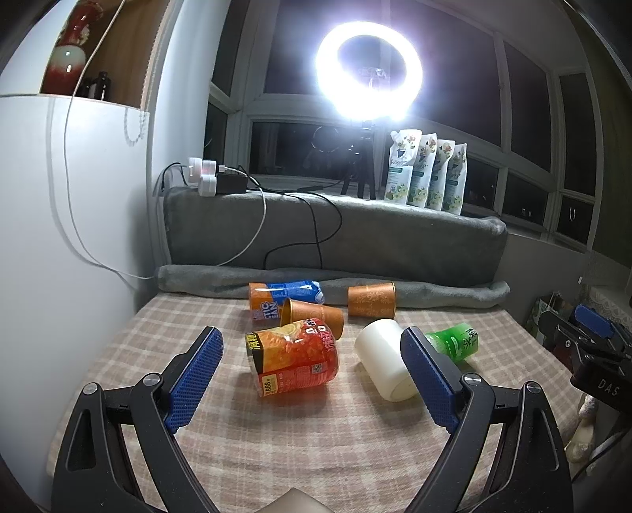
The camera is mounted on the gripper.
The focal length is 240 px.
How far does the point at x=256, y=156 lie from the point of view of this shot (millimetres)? 1170 mm
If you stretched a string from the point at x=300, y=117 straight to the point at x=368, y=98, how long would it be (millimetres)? 697 mm
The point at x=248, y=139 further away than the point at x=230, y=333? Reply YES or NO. YES
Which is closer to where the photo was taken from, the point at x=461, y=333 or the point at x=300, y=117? The point at x=461, y=333
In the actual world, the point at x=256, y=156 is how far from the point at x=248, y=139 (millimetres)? 103 mm
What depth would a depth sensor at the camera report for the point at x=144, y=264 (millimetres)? 464 mm
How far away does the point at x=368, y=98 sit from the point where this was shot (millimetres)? 470 mm
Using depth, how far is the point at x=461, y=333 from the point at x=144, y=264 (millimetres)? 638 mm
